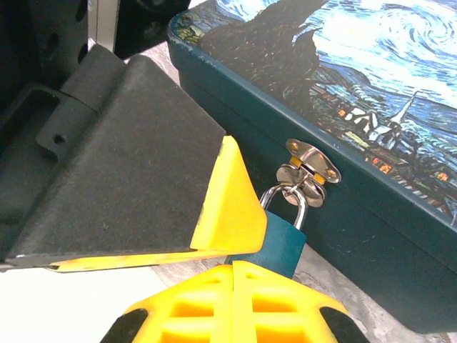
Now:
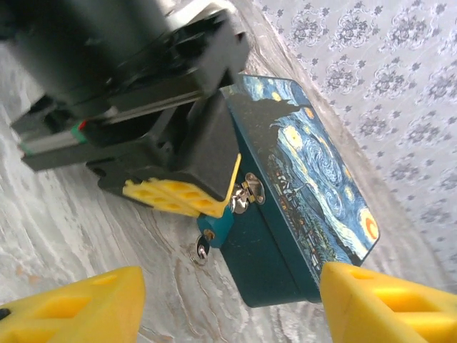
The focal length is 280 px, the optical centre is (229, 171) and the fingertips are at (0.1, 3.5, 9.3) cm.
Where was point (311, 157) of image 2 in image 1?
[404, 41]
